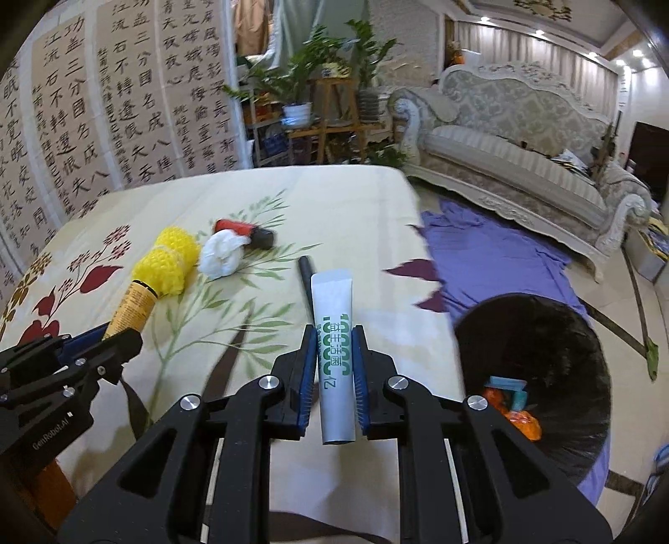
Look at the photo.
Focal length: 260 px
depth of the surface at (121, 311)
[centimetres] 12.0 centimetres
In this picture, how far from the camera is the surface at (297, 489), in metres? 0.102 metres
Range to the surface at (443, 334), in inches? 6.8 inches
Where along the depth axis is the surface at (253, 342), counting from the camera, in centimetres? 17.6 centimetres
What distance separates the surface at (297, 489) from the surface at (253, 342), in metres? 0.107 metres
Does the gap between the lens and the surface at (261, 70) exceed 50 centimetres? Yes
